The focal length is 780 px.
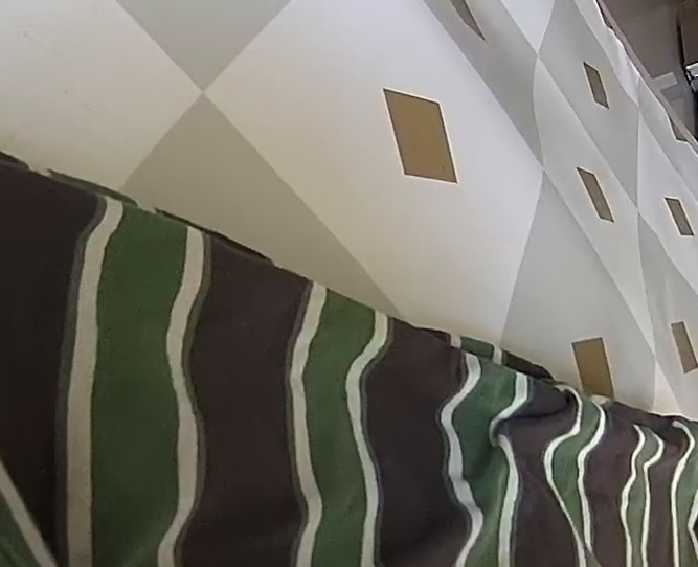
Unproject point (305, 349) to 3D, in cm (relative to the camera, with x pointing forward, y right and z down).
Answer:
(23.4, -1.3, 2.0)

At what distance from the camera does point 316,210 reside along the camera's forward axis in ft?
0.924

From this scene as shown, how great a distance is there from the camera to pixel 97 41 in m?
0.228

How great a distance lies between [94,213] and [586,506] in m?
0.259

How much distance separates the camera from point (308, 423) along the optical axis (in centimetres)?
22.9

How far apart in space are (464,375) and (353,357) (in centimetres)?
5.6

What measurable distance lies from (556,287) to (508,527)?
170 millimetres

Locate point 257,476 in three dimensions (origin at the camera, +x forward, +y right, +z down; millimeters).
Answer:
(208, -25, 53)

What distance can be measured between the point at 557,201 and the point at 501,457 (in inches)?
8.45

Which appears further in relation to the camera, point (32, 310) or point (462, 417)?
point (462, 417)

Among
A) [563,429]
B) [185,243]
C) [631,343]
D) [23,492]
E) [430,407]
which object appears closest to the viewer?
[23,492]

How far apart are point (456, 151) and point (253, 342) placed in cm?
19.7

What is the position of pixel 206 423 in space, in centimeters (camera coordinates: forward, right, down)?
(19.9, -3.7, 3.6)

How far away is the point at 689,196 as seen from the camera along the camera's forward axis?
825mm

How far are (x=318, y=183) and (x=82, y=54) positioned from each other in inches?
3.98

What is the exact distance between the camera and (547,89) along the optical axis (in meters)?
0.592

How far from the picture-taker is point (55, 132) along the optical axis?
20.6 cm

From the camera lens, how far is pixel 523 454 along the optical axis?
0.301 meters

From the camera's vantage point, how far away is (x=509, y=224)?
397mm

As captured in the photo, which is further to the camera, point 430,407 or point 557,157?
point 557,157

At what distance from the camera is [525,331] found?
377 millimetres

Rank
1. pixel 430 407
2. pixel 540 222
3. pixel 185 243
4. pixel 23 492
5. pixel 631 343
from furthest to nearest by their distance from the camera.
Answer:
pixel 631 343, pixel 540 222, pixel 430 407, pixel 185 243, pixel 23 492

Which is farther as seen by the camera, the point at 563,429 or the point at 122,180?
the point at 563,429
